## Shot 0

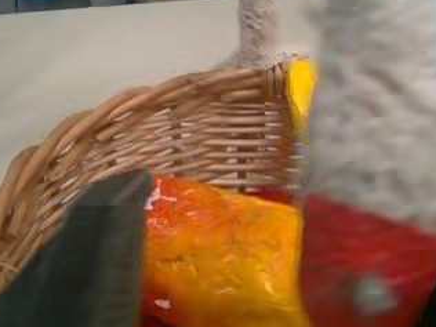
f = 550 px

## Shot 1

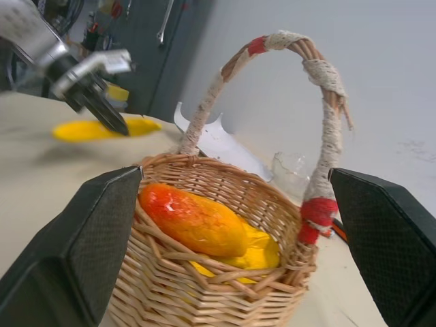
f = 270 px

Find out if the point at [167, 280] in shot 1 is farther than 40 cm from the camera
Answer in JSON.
{"value": false}
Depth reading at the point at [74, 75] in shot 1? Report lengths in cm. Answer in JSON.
{"value_cm": 31.1}
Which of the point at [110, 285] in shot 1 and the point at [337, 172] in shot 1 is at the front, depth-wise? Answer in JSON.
{"value": "point at [110, 285] in shot 1"}
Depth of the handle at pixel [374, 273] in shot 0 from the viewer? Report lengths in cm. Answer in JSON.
{"value_cm": 6.2}
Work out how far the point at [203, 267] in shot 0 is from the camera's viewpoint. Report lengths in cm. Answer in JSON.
{"value_cm": 18.2}
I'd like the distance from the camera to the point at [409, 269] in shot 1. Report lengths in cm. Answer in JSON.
{"value_cm": 6.0}
